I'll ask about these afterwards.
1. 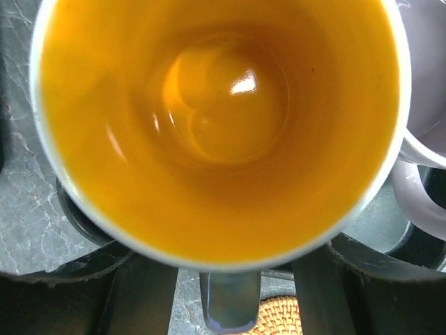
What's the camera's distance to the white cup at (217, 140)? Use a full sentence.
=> The distance from the camera to the white cup at (217, 140) comes out to 15.2 centimeters.
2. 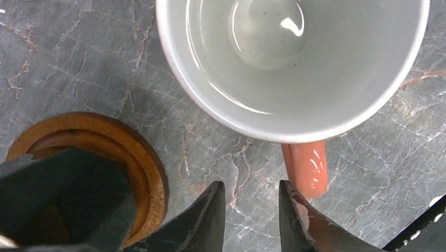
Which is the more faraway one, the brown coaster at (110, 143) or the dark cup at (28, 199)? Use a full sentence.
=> Checking the brown coaster at (110, 143) against the dark cup at (28, 199), the farther from the camera turns out to be the brown coaster.
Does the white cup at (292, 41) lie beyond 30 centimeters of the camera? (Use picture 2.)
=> No.
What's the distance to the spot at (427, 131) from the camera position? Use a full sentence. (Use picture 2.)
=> The estimated depth of the spot at (427, 131) from the camera is 20.9 centimeters.
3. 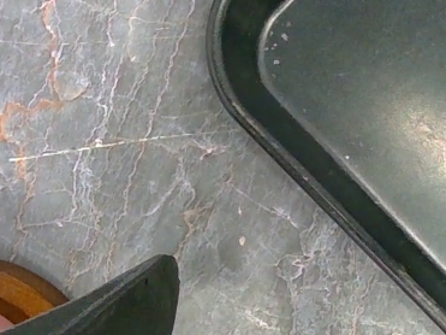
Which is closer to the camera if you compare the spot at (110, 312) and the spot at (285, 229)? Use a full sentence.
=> Measured from the camera, the closer of the spot at (110, 312) and the spot at (285, 229) is the spot at (110, 312).
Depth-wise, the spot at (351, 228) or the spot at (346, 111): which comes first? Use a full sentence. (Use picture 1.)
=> Of the spot at (351, 228) and the spot at (346, 111), the lower depth value goes to the spot at (346, 111).
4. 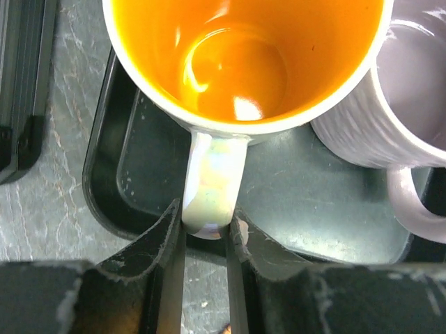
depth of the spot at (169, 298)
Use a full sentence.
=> The range from the camera to the spot at (169, 298) is 8.9 centimeters.
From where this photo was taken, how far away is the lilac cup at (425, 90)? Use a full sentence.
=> As far as I can tell, the lilac cup at (425, 90) is 20.4 centimeters from the camera.
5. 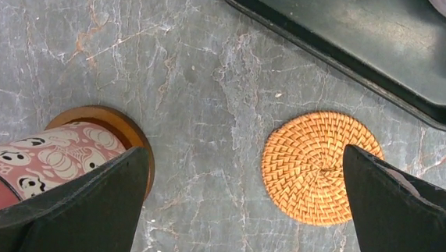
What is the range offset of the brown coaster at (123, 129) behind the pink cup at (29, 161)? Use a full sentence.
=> The camera's distance to the brown coaster at (123, 129) is greater than its distance to the pink cup at (29, 161) by 8.6 centimeters.
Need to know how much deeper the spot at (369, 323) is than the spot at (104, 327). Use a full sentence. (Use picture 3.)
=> Taking the spot at (104, 327) as the reference, the spot at (369, 323) is farther away by 9.7 centimeters.
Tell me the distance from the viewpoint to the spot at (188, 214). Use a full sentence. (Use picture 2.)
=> The image puts the spot at (188, 214) at a depth of 10.2 centimeters.
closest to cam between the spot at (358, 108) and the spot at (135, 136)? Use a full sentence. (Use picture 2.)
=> Out of the spot at (358, 108) and the spot at (135, 136), closest to the camera is the spot at (358, 108).
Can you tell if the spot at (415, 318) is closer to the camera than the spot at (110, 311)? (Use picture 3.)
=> No.
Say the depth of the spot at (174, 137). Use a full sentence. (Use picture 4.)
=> The z-distance from the camera to the spot at (174, 137) is 21.1 centimeters.
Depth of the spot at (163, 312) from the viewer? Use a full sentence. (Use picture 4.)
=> The spot at (163, 312) is at a depth of 7.9 centimeters.
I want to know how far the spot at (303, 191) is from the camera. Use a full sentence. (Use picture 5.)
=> The image puts the spot at (303, 191) at a depth of 27.9 centimeters.
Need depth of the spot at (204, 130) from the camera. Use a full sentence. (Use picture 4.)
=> The estimated depth of the spot at (204, 130) from the camera is 9.7 centimeters.
